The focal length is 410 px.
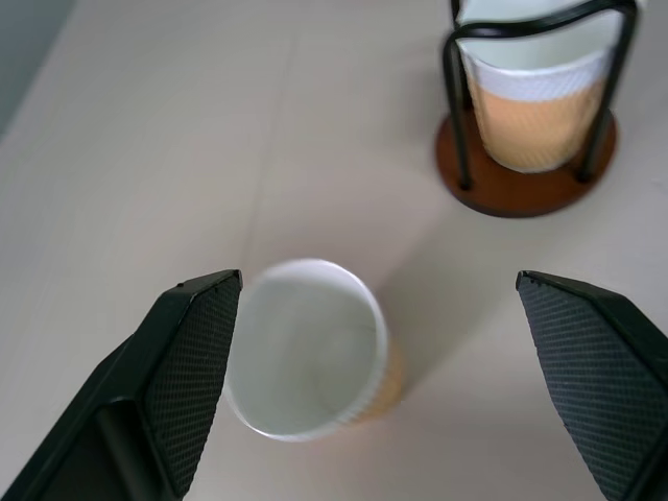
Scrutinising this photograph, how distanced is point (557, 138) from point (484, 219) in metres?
0.066

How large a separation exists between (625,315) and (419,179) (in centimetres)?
22.2

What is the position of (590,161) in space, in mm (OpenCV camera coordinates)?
(135, -48, 214)

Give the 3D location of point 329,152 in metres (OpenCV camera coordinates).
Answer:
(-0.003, -0.077, 0.319)

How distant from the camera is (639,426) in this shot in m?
0.063

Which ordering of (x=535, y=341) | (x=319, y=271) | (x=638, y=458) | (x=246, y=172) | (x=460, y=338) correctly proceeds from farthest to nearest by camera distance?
(x=246, y=172) → (x=460, y=338) → (x=319, y=271) → (x=535, y=341) → (x=638, y=458)

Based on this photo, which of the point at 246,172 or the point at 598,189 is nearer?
the point at 598,189

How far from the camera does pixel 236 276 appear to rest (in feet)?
0.333

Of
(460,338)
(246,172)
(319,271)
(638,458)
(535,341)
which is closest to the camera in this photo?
(638,458)

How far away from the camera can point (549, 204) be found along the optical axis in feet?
0.752

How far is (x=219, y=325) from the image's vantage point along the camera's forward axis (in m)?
0.087

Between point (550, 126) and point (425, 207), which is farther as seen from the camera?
point (425, 207)

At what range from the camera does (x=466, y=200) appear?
0.250m

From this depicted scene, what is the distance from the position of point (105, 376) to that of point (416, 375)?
201mm

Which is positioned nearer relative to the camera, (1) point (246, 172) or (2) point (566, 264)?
(2) point (566, 264)

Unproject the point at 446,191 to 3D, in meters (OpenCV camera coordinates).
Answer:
(0.075, -0.040, 0.275)

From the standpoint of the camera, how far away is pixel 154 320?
7.0 centimetres

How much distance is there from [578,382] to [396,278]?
185mm

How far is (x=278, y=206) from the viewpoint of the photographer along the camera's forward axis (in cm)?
32.0

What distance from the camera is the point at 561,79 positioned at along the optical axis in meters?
0.175

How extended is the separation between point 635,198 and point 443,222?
0.108 meters

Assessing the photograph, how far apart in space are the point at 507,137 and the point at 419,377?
14.2 cm

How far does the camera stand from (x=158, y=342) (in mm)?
64
